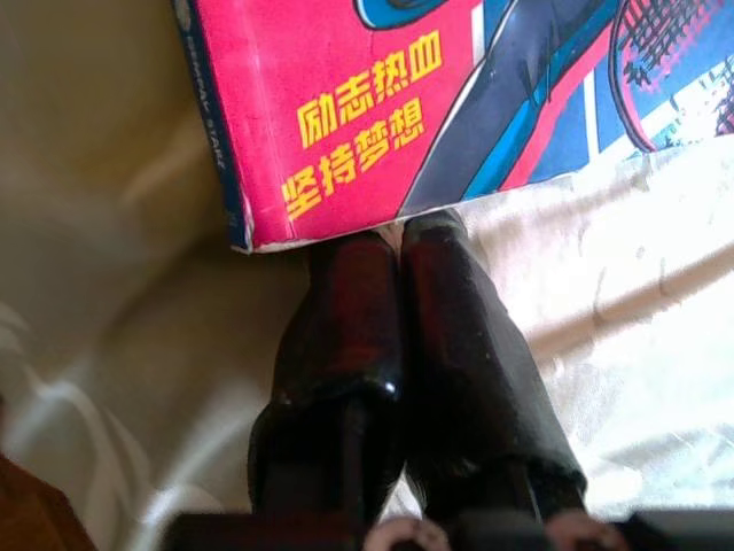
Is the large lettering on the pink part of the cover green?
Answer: No
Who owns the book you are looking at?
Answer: I can't tell who owns the book from this photo.
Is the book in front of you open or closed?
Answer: Closed
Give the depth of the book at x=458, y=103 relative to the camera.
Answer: 7.4 centimetres
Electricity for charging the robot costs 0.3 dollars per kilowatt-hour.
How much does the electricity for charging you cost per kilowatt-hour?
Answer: It costs 0.3 dollars per kilowatt-hour.
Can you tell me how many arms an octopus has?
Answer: An octopus has eight arms.
